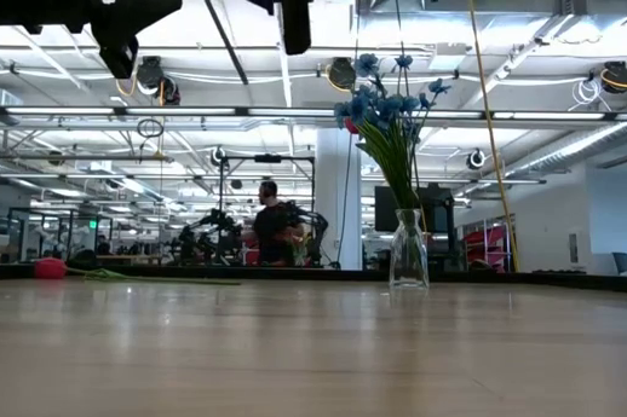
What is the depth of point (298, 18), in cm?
37.4
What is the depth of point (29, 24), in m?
0.37
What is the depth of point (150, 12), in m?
0.37
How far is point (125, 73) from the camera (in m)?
0.43
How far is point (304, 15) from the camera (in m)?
0.38
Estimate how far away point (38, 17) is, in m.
0.36
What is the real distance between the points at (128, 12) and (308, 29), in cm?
17.3
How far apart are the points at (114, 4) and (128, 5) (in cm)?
1.7
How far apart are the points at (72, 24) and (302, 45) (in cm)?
21.8
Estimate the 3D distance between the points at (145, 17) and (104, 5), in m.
0.05
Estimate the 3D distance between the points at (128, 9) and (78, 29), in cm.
5.2
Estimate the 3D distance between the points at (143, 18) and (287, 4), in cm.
13.8
